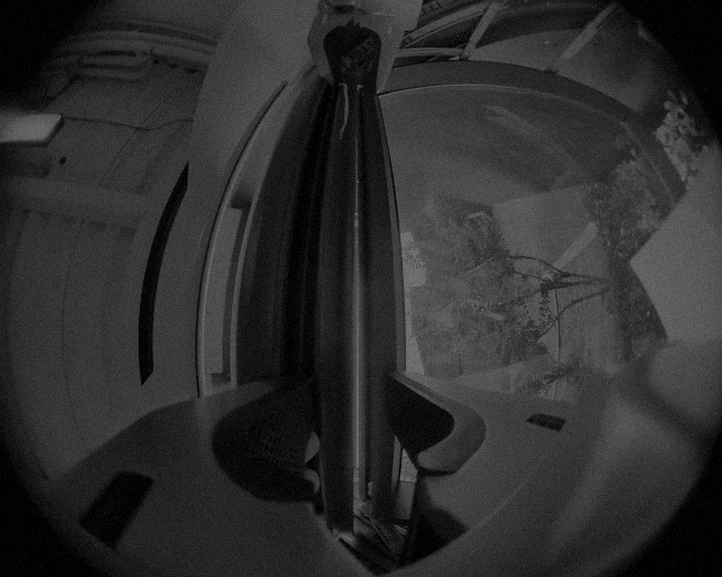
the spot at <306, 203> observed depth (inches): 4.4
